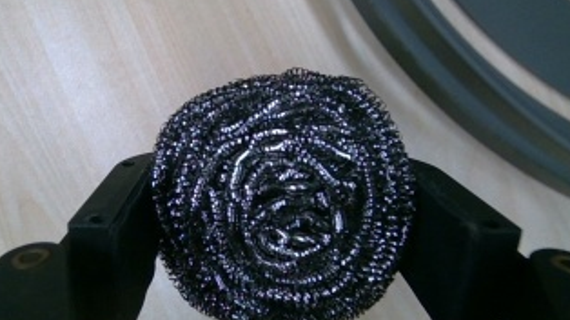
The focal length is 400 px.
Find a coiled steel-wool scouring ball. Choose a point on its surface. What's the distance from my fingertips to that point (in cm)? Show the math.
Where the fingertips would meet: pixel (264, 173), depth ≈ 11.2 cm
Coiled steel-wool scouring ball: pixel (284, 182), depth ≈ 6.5 cm
Forward = object depth − fingertip depth = 6.5 − 11.2 = -4.7 cm
Right of the fingertips ≈ -0.1 cm
Down from the fingertips ≈ -0.1 cm
Total distance = √(forward² + right² + down²) = √((-4.7)² + (-0.1)² + (-0.1)²) = 4.7 cm
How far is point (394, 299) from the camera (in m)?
0.163
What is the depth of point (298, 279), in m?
0.067
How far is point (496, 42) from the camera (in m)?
0.161
